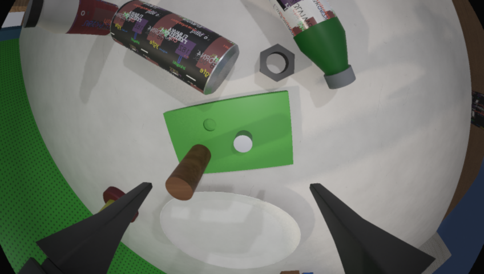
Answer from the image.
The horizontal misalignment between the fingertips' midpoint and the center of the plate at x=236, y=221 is 19.9 centimetres.
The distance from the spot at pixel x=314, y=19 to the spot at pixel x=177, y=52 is 10.9 centimetres.
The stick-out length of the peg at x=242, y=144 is 1.5 centimetres.
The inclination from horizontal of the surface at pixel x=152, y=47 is 19°.
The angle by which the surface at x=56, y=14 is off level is 70°.
